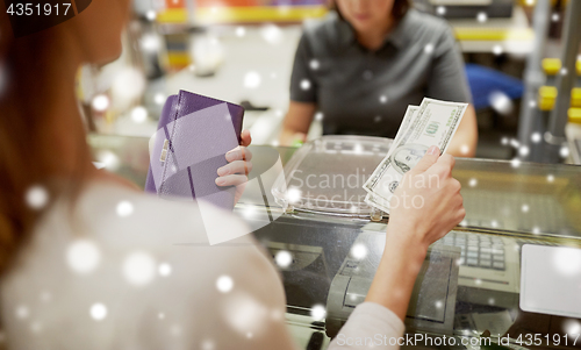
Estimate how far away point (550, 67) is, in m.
2.50
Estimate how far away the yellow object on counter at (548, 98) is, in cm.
249.6
